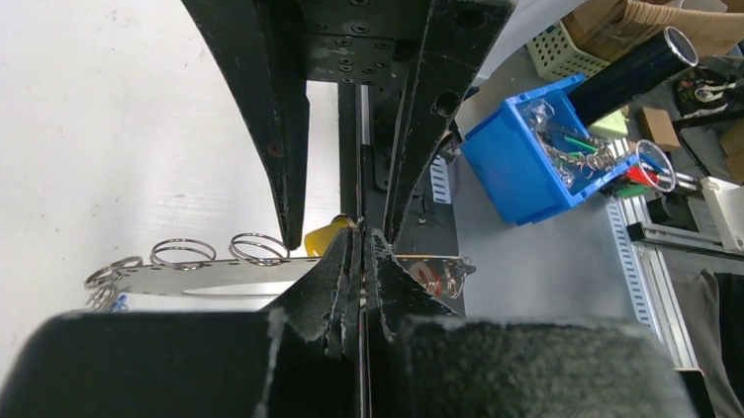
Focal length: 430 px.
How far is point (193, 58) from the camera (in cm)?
48.3
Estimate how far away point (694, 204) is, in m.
0.89
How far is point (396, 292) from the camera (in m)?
0.09
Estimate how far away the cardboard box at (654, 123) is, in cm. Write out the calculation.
Actual span ~ 31.6 cm
Opposite edges: (649, 108), (665, 150)
Apparent span = sqrt((665 - 649)**2 + (150 - 108)**2) = 45 px
Distance = focal length * actual span / apparent span = 430 * 31.6 / 45 = 302.0 cm
